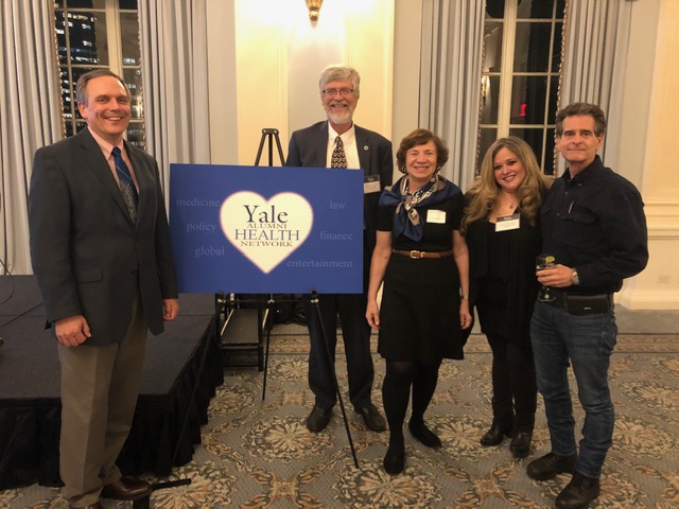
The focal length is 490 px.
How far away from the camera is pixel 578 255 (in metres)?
1.75

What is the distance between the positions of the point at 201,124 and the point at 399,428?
344 cm

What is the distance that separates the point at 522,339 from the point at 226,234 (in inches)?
51.3

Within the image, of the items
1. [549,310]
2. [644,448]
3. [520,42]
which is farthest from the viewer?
[520,42]

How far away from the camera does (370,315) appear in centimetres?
217

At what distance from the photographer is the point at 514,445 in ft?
7.41

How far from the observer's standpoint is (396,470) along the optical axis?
83.1 inches

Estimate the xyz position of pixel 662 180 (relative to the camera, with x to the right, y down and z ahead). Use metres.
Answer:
(3.07, -0.70, 4.68)

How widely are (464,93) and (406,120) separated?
582 millimetres

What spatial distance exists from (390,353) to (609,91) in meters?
3.96

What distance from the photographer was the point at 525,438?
2244 mm

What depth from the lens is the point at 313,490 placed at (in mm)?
2033

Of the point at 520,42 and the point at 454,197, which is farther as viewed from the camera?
the point at 520,42

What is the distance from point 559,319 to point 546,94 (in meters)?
4.04

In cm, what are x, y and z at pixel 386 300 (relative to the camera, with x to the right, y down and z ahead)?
(20, 19, 207)

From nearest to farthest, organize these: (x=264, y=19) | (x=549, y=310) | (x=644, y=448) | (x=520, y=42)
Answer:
(x=549, y=310) < (x=644, y=448) < (x=264, y=19) < (x=520, y=42)

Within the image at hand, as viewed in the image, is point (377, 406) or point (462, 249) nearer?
point (462, 249)

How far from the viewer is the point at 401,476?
211 centimetres

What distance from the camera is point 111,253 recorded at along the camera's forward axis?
1.62 m

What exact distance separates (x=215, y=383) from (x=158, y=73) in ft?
9.80

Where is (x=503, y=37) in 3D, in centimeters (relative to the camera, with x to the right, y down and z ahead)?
(168, -223, 507)

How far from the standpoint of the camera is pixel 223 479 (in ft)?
6.86

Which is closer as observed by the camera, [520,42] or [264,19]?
[264,19]
